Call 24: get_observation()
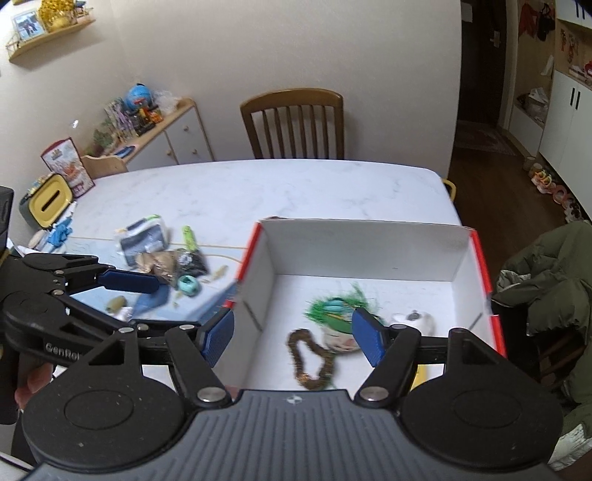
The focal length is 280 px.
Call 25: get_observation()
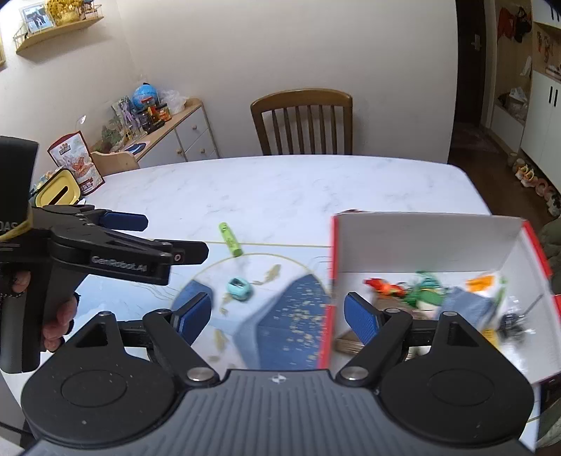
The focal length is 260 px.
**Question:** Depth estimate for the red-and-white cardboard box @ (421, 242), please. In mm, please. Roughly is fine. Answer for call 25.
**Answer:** ~306 mm.

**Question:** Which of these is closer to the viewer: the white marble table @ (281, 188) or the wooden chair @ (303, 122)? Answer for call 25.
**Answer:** The white marble table.

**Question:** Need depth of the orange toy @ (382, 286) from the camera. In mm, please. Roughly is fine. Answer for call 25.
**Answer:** ~315 mm.

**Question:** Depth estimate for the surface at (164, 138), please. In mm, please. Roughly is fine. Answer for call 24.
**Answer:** ~1051 mm.

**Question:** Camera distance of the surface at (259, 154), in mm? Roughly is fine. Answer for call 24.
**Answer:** ~1268 mm.

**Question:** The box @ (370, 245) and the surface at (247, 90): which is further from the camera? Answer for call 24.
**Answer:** The surface at (247, 90).

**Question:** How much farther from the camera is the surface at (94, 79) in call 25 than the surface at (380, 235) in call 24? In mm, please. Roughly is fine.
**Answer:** 496 mm.

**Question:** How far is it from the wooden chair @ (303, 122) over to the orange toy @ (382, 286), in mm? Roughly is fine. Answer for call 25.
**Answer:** ~1020 mm.

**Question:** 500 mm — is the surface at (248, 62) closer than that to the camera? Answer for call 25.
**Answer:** No.

